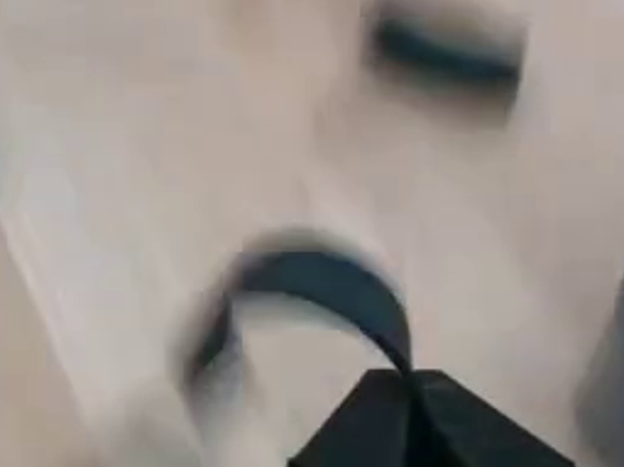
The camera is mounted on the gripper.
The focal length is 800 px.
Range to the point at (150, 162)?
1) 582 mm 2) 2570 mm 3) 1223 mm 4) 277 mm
4) 277 mm
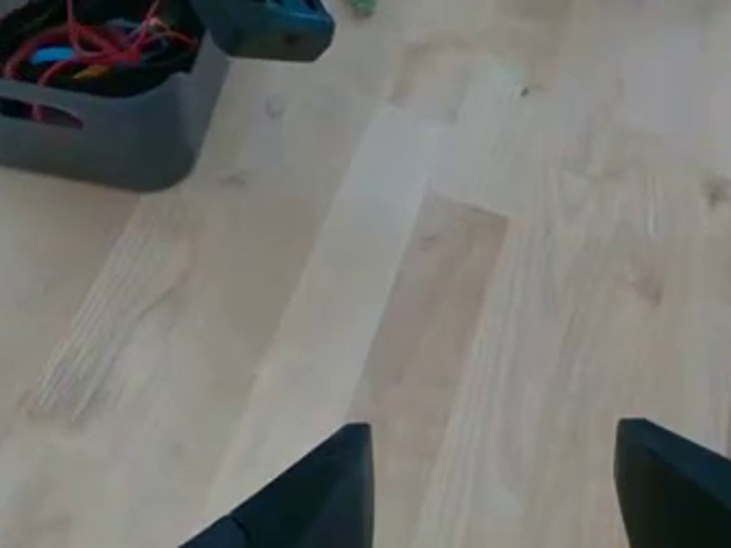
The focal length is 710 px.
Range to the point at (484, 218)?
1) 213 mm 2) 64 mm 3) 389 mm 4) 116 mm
3) 389 mm
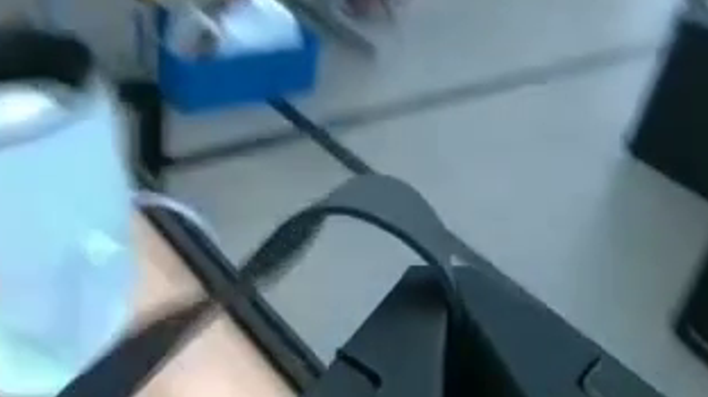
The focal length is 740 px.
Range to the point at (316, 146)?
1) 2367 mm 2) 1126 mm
1) 2367 mm
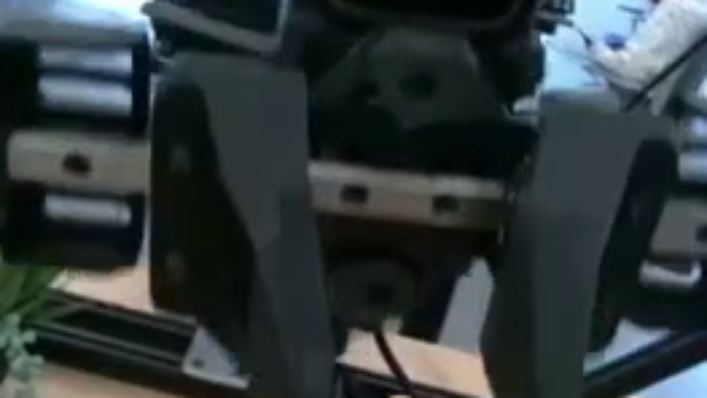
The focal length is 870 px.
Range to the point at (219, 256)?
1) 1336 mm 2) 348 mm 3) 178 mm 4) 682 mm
3) 178 mm
